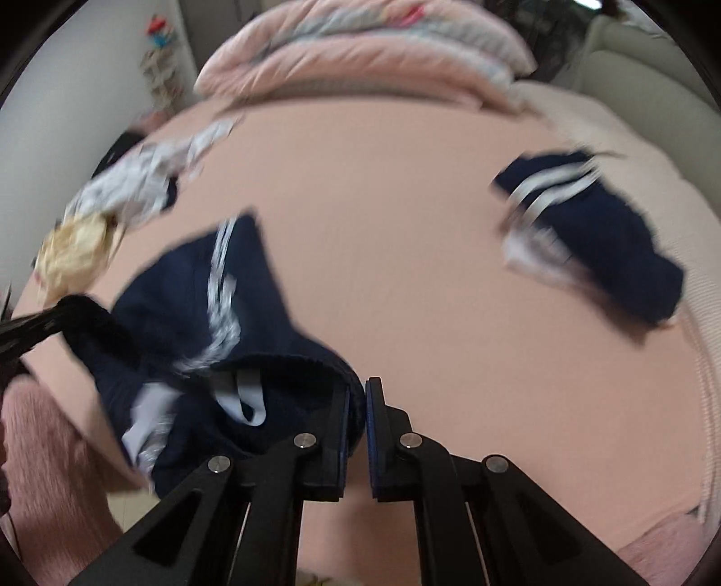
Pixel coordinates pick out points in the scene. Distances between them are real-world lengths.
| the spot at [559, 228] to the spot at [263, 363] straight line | 25.0 centimeters |
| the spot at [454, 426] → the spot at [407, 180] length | 28.6 centimeters |
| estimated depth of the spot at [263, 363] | 16.1 centimeters |
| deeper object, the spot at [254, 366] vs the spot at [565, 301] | the spot at [565, 301] |
